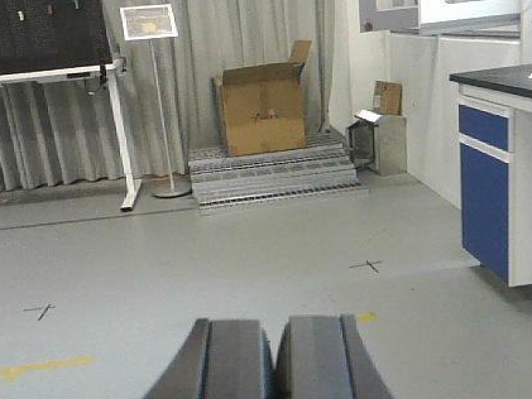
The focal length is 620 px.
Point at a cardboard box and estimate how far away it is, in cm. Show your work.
Position in the image: (260, 96)
Opposite edges: (220, 97), (302, 97)
Span in the image = 302 - 220 = 82 px
Physical span ≈ 50.0 cm
Depth = focal length * physical span / span in the image = 620 * 50.0 / 82 = 378.0 cm
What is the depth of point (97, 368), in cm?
199.5
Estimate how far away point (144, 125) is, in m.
4.26
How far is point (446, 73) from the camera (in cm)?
310.8
